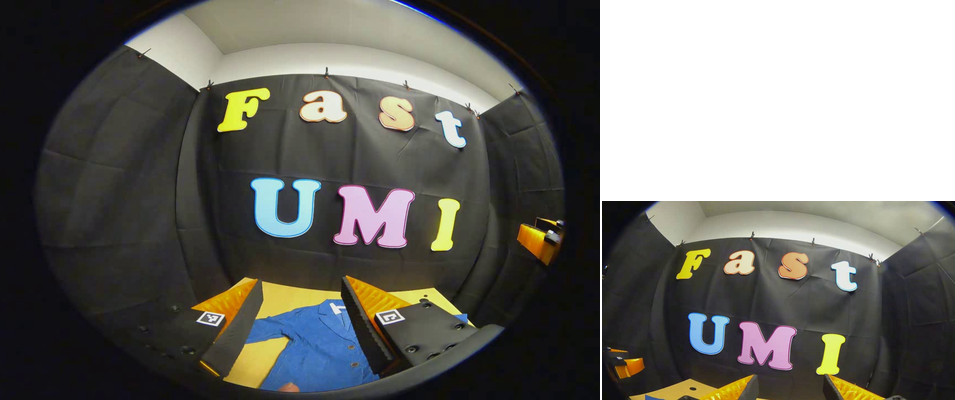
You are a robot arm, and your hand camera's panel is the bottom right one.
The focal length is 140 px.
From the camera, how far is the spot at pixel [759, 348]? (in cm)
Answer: Approximately 77.4 centimeters.
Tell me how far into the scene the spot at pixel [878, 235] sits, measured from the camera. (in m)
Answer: Approximately 1.807 meters.
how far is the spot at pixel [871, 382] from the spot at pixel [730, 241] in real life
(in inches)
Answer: Approximately 68.2 inches.
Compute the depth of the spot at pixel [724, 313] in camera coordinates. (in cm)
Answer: Approximately 85.6 centimeters.
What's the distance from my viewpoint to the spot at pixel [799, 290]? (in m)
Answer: Approximately 0.867 meters.
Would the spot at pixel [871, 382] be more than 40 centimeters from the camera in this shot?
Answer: Yes.
